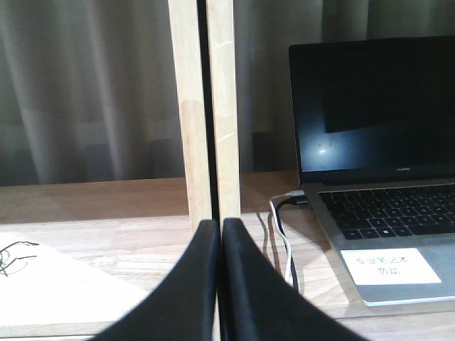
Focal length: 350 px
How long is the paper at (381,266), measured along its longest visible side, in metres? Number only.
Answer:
0.081
